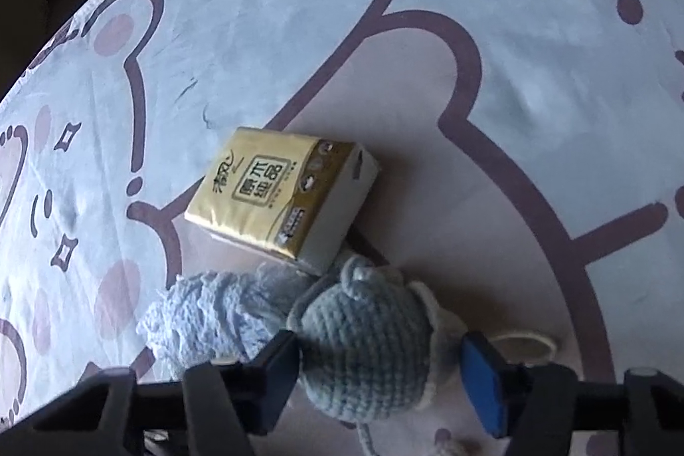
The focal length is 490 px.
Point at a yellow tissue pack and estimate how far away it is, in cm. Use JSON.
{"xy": [282, 195], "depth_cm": 19.3}
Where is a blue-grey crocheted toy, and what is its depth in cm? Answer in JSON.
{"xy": [378, 345], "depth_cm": 13.1}
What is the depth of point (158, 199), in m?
0.26
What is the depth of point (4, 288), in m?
0.32
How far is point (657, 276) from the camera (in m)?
0.16
